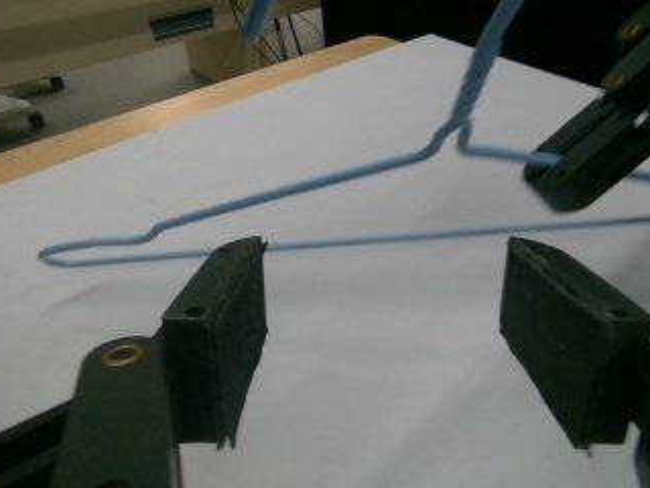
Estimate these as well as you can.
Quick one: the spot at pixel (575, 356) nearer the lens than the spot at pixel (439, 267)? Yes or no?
Yes.
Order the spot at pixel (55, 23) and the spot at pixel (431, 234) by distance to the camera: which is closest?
The spot at pixel (431, 234).
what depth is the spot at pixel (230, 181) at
342 mm.
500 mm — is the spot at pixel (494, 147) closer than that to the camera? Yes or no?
Yes.
